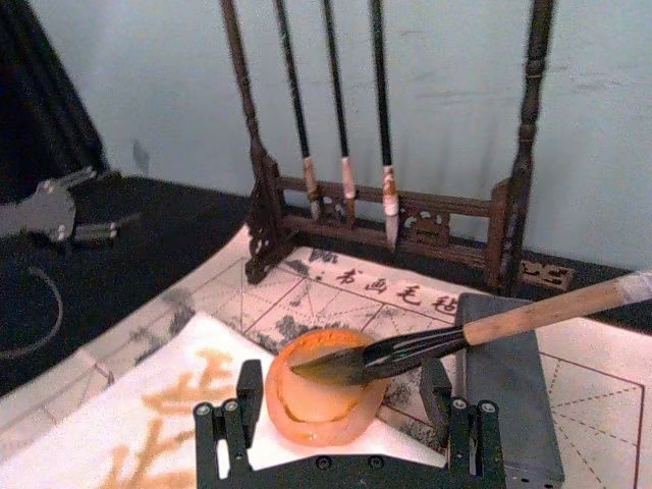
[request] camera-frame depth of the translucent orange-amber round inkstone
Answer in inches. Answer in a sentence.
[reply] The depth is 11.4 inches.
